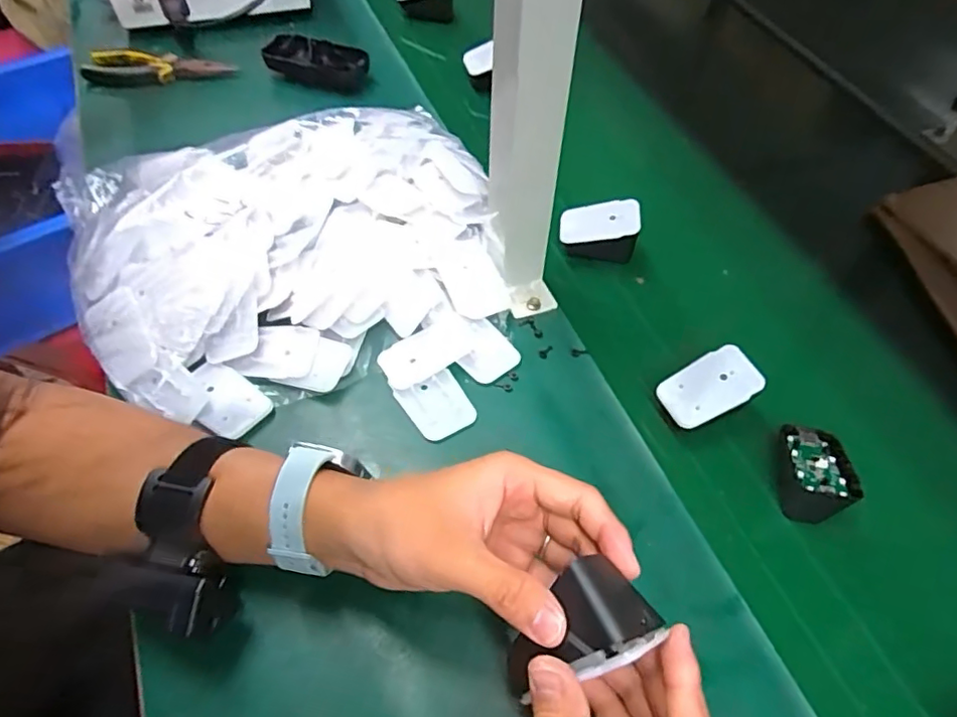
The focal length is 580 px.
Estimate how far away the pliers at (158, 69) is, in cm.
64.9
